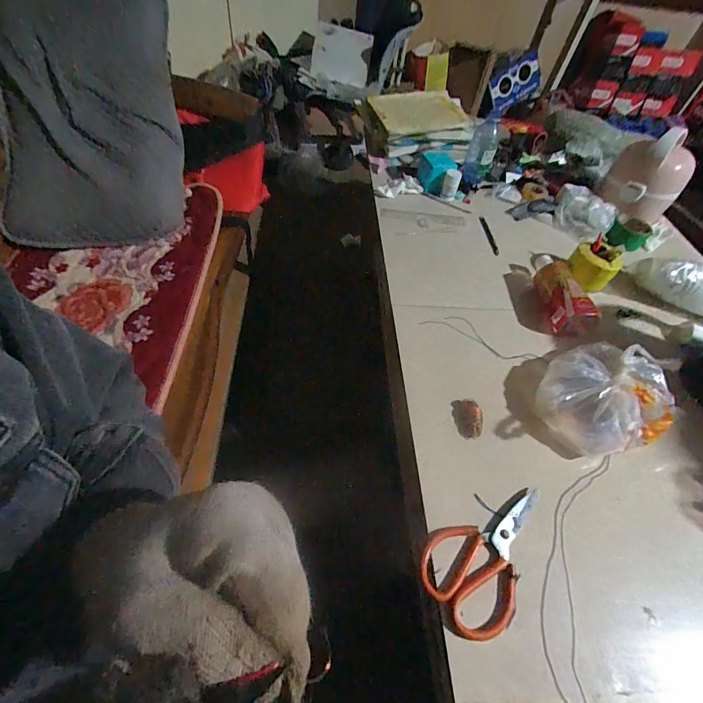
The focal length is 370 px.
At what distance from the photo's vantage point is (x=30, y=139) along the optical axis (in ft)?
2.672

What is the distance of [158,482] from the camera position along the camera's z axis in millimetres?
243

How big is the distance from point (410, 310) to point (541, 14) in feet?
7.366

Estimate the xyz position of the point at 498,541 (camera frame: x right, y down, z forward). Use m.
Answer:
(0.178, 0.229, 0.455)

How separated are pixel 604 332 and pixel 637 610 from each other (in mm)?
467

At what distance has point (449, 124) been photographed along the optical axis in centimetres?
100.0

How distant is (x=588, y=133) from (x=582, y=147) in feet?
0.269

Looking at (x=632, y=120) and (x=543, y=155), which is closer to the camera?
(x=543, y=155)

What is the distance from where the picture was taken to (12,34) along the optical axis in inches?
30.23

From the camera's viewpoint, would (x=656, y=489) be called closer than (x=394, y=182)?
Yes

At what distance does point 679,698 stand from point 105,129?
1.339 metres

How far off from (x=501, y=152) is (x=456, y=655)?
1.152m

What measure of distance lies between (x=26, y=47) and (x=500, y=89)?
211.6 cm

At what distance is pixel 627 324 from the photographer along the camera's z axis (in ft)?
2.414

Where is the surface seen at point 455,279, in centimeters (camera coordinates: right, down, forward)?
(20.9, -14.7, 74.6)

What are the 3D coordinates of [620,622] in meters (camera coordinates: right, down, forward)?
(0.302, 0.304, 0.425)

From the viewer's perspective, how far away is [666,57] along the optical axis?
1924 mm

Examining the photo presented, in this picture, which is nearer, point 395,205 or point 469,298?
point 469,298

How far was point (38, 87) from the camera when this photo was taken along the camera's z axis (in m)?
0.804

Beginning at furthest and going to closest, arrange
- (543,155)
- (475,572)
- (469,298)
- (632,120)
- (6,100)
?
(632,120) > (543,155) > (6,100) > (469,298) > (475,572)

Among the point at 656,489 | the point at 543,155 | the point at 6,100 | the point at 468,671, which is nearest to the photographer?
the point at 468,671

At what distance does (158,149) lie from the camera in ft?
2.875

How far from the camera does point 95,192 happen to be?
2.776 ft
